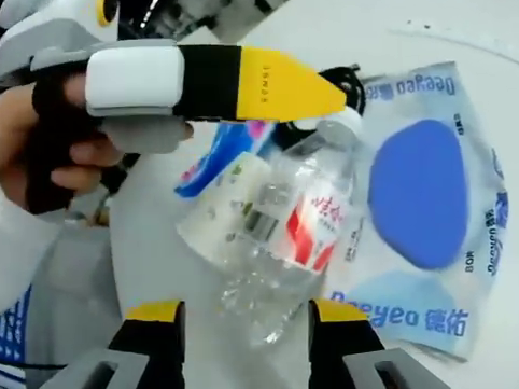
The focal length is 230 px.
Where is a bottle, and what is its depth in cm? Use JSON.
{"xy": [298, 210], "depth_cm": 11.8}
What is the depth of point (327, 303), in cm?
9.4
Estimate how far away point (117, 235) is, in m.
0.428
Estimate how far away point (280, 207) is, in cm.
12.4
